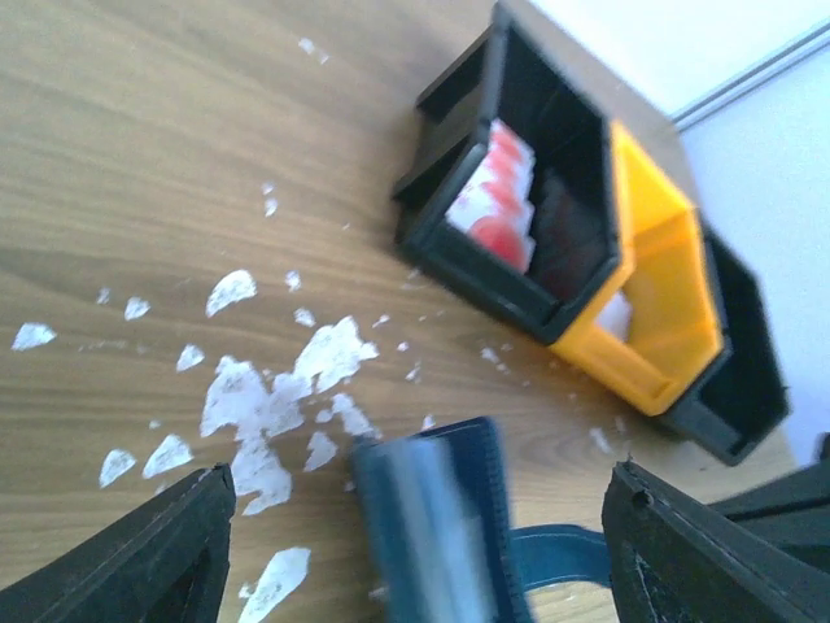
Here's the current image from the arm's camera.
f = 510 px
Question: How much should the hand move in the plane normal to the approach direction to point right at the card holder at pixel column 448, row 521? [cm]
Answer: Right by 1.1cm and down by 5.9cm.

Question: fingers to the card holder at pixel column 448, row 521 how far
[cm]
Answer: About 7.8cm.

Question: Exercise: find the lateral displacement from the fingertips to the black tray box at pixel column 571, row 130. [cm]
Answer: Right by 11.8cm.

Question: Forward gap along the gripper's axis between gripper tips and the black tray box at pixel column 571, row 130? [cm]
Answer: About 33.2cm.

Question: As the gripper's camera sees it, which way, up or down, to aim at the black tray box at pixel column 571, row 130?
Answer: Up.

